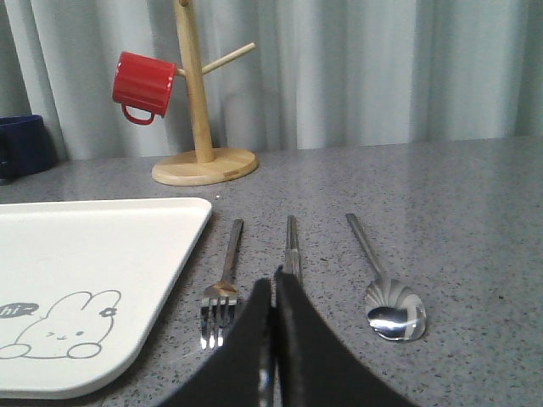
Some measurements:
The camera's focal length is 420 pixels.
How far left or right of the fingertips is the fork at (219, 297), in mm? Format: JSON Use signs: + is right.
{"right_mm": -37}
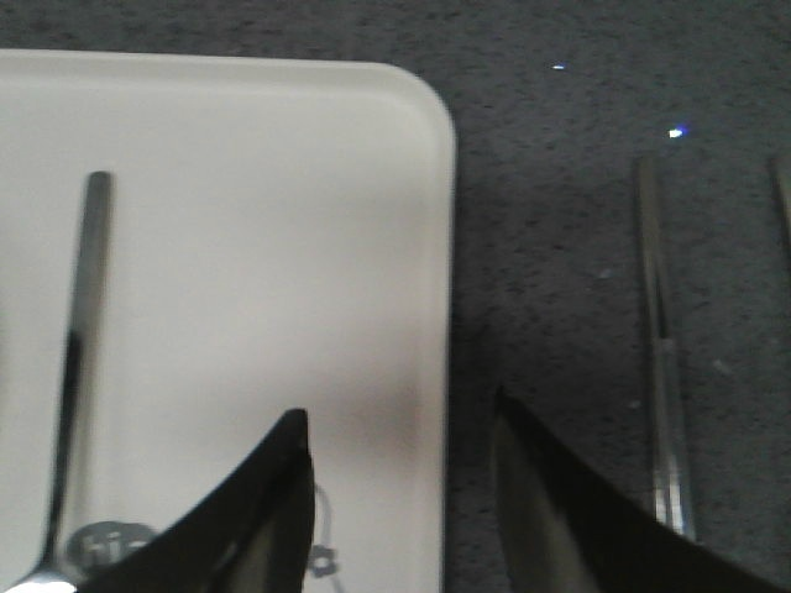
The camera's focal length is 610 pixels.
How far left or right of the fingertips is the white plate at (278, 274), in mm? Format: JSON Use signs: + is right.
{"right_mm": -48}
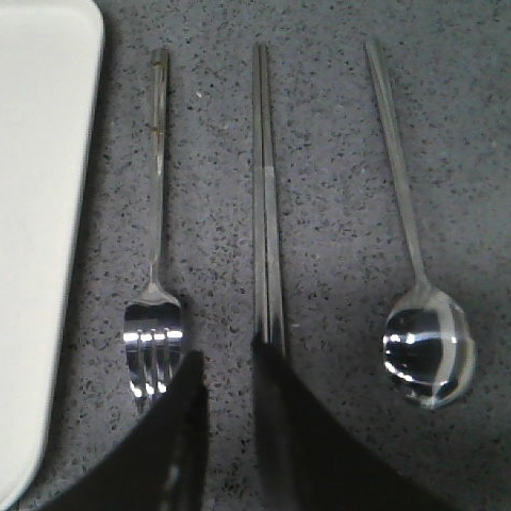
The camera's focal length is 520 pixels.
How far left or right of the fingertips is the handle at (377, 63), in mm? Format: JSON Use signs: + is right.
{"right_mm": 76}
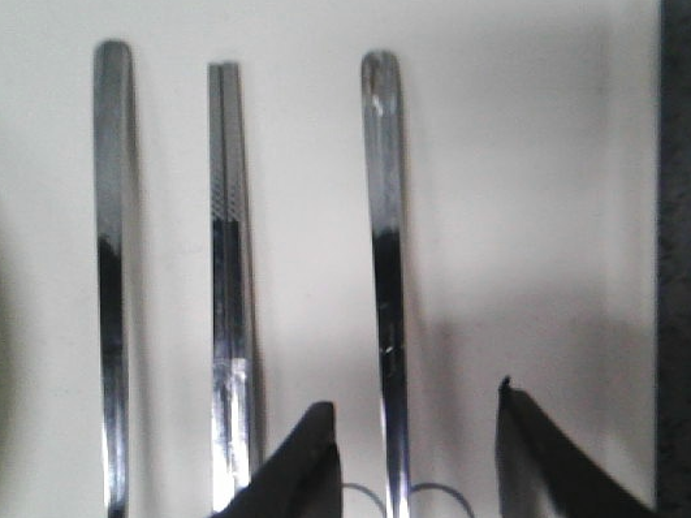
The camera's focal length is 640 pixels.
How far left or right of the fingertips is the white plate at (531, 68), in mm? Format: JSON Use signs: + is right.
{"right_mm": 27}
